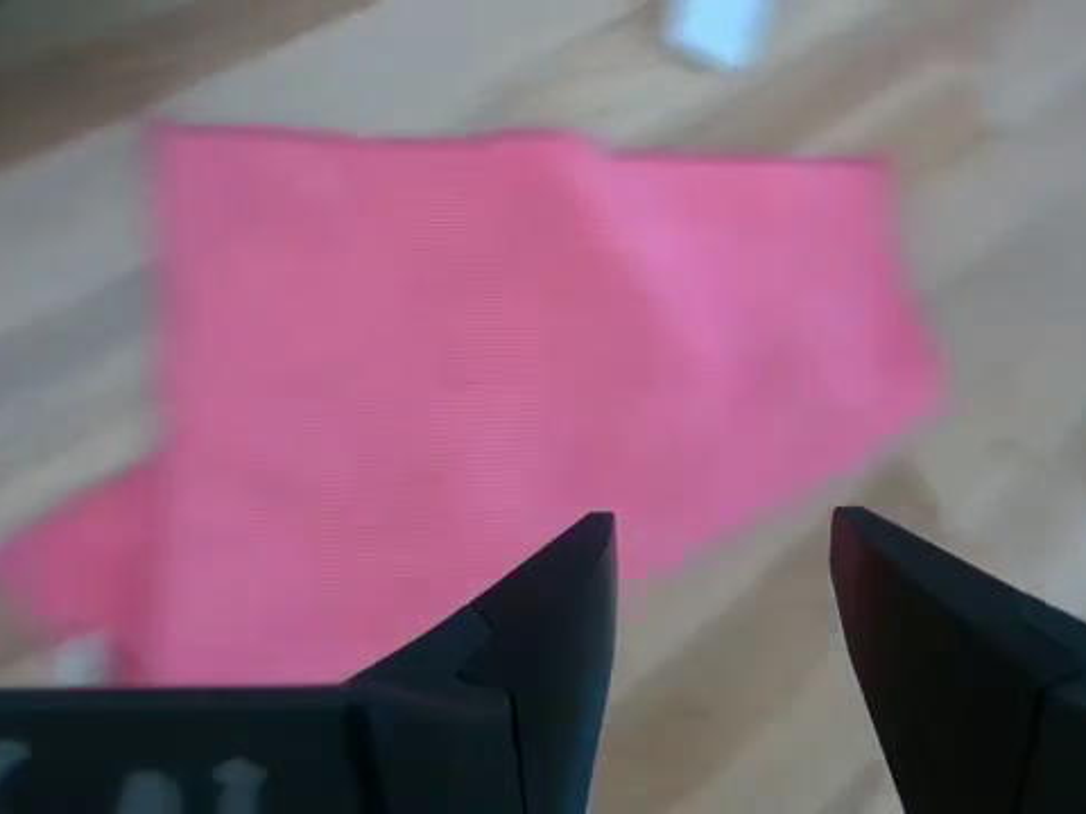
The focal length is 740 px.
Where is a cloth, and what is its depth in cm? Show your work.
Pixel: (535, 360)
Edge pixels: (165, 404), (909, 420)
Apparent size = √((909 − 165)² + (420 − 404)²) = 744 px
True size ≈ 28.4 cm
Distance = focal length × true size ÷ apparent size = 740 × 28.4 ÷ 744 = 28.2 cm
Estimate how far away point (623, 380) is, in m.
0.284
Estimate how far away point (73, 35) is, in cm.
23.9
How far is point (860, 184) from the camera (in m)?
0.329
